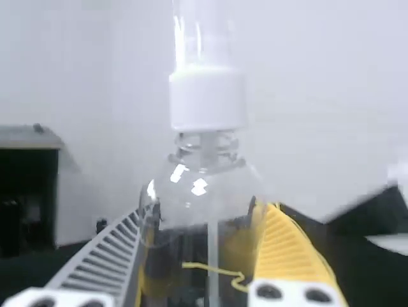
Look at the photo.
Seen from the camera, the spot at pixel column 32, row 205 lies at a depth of 157 centimetres.
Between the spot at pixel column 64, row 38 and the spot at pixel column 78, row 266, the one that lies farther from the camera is the spot at pixel column 64, row 38.
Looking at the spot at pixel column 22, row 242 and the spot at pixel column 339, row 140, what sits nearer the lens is the spot at pixel column 339, row 140.
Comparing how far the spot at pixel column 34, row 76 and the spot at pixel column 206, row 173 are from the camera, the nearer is the spot at pixel column 206, row 173.
